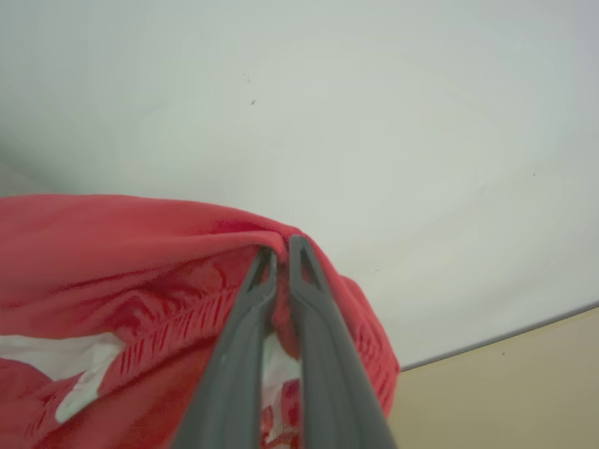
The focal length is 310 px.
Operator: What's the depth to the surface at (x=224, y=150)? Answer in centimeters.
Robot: About 49.3 cm
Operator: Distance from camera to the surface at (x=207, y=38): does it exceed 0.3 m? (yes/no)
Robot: Yes
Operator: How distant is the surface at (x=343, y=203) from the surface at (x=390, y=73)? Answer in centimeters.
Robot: About 20.8 cm
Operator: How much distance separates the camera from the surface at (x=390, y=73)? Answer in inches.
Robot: About 15.9 in
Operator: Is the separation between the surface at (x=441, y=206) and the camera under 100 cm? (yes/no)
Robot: Yes
